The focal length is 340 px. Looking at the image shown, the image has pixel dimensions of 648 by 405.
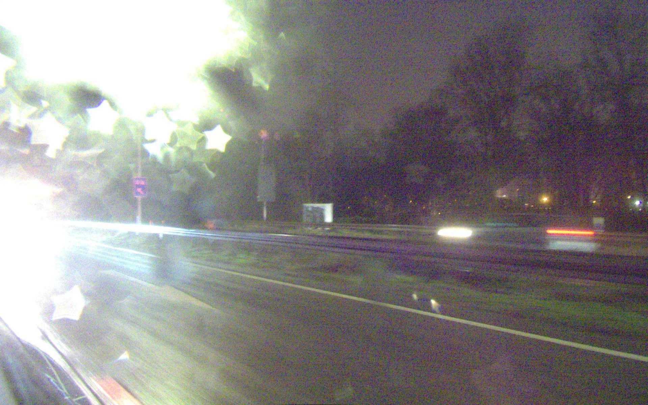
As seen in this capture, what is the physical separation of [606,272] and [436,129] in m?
32.6

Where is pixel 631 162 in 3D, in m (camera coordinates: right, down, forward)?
(24.16, -2.89, 26.05)

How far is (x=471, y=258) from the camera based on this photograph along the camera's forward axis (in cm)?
561

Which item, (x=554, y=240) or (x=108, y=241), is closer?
(x=554, y=240)

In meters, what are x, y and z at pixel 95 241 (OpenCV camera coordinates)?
(-10.54, 1.86, 15.85)

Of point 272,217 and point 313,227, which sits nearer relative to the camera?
point 313,227

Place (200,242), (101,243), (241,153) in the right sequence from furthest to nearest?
1. (241,153)
2. (101,243)
3. (200,242)

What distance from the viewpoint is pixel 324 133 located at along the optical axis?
29.4 metres

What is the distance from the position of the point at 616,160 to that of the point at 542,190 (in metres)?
9.92

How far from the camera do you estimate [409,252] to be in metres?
6.30

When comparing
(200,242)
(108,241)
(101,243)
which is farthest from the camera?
(108,241)

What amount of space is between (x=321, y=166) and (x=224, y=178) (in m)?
13.5

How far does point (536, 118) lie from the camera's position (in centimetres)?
2283

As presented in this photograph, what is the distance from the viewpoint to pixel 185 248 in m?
11.7

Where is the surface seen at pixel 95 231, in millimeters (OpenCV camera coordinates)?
(-12813, 1676, 19294)

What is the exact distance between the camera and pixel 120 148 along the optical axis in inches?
594

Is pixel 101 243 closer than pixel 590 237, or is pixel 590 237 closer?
pixel 590 237

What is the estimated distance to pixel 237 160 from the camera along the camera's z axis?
36076 mm

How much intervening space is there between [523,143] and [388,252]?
1923 cm

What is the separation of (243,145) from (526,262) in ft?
108

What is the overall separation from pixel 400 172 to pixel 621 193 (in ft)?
57.2

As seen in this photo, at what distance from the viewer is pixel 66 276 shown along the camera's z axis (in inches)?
300

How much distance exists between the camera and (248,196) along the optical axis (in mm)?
33657
